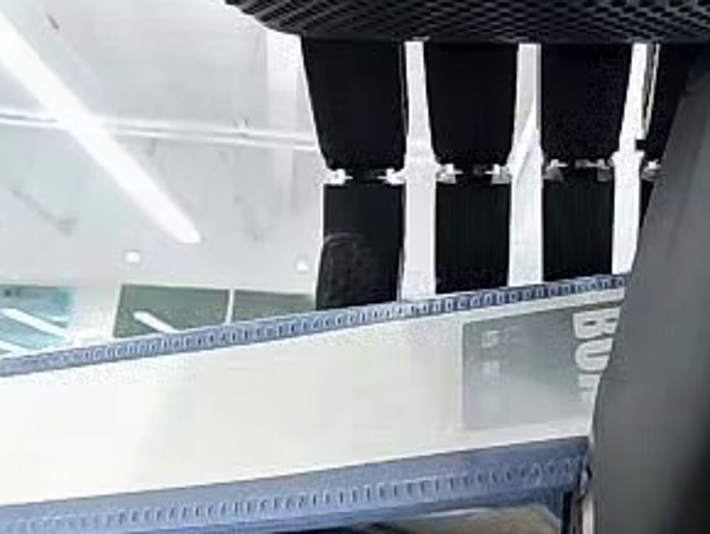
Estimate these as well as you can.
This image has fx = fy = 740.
Comparing the surface at (314, 371) and the surface at (556, 478), the more distant object is the surface at (314, 371).
From the viewpoint of this photo, the surface at (378, 518) is 12 cm away.
The surface at (532, 297) appears at a camera distance of 12 cm.
The surface at (378, 518) and the surface at (314, 371) are 3 cm apart.
Judging by eye, the surface at (505, 55) is 12 cm from the camera.
A string stretched from the surface at (532, 297) to the surface at (89, 525) would measure 8 cm.
Along the camera's viewing axis, the surface at (89, 525) is 14 cm out.
